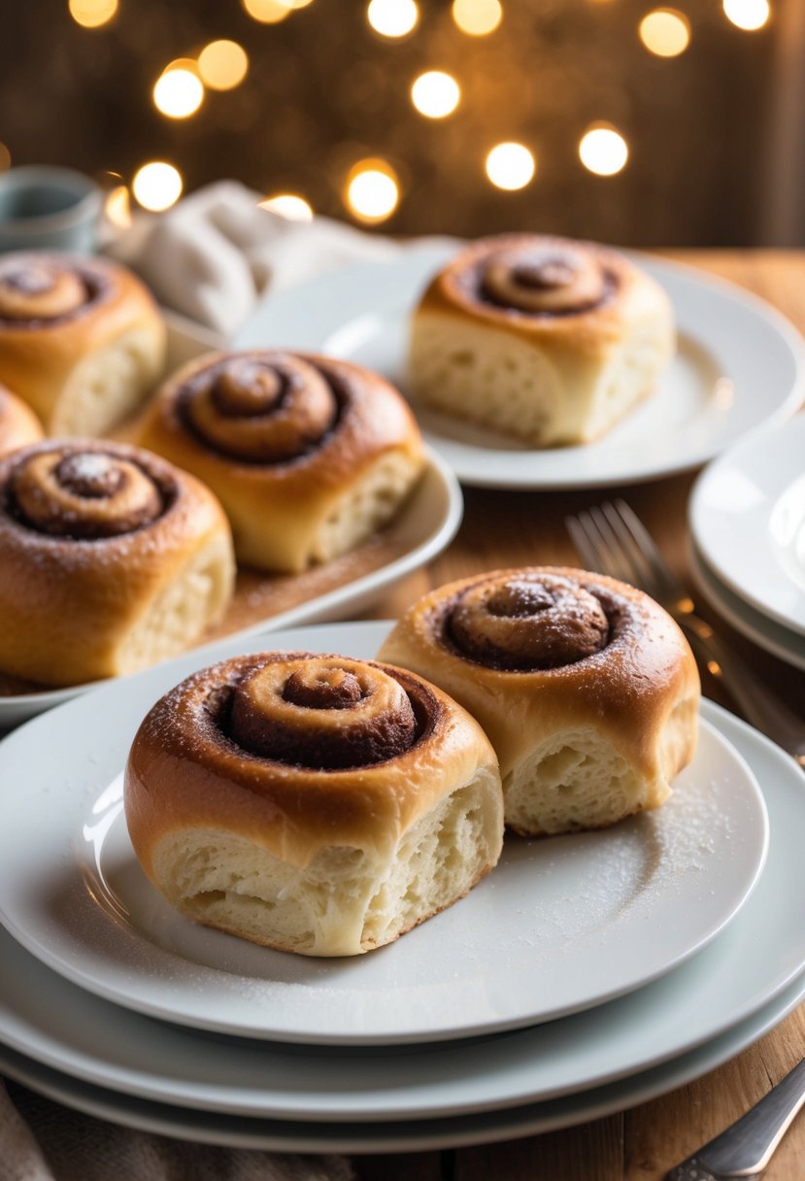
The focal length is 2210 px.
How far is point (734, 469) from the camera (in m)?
0.790
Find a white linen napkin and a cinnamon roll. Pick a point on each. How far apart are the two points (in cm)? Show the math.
White linen napkin: pixel (236, 254), depth ≈ 103.1 cm
Cinnamon roll: pixel (313, 801), depth ≈ 54.5 cm
Offset across the image ≈ 21.6 cm
Depth offset = 103.1 - 54.5 = 48.6 cm
Total distance = sqrt(offset across the image^2 + depth offset^2) = sqrt(21.6^2 + 48.6^2) = 53.2 cm
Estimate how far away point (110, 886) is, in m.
0.582
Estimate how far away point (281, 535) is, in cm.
77.7
